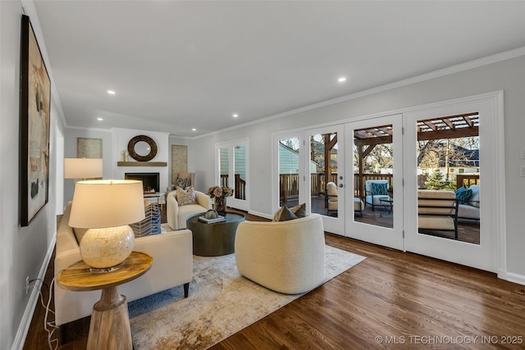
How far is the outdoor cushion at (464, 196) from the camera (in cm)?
286.3
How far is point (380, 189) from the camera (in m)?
3.65
